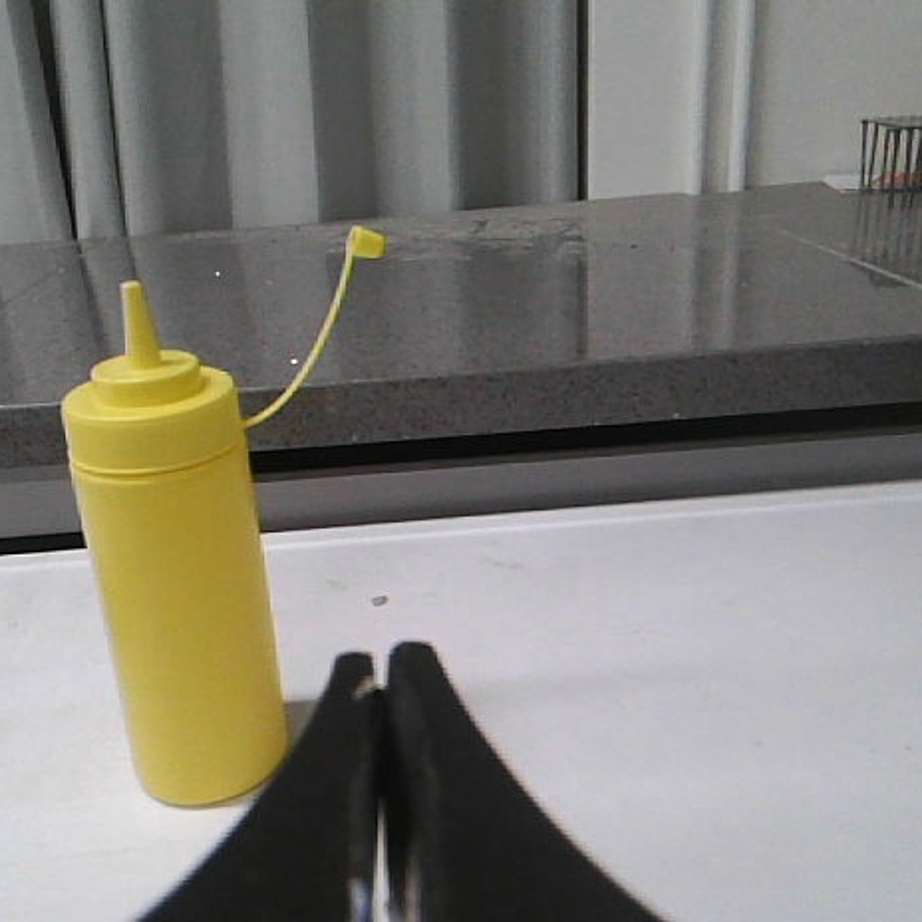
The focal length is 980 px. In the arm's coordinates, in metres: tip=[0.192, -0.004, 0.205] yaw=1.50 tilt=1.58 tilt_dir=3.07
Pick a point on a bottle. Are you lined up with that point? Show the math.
Bottle: pixel (173, 573)
Spot straight below the gripper: below the image
Offset right in the image ≈ -0.086 m
Offset up in the image ≈ 0.209 m
Image right, in the arm's axes = (cos(yaw), sin(yaw)) = (cos(1.50), sin(1.50)) = (0.071, 0.997)
Image up, in the arm's axes = (-sin(yaw), cos(yaw)) = (-0.997, 0.071)
Move = offset right × image right + offset up × image up = -0.086 × (0.071, 0.997) + 0.209 × (-0.997, 0.071) = (-0.214, -0.071) m
Goal = tip + move = (0.192, -0.004) + (-0.214, -0.071) = (-0.022, -0.075) m
Distance to move = √((-0.214)² + (-0.071)²) = 0.225 m
Lined up (within 0.02 m)? 0.225 ≥ 0.02, so no
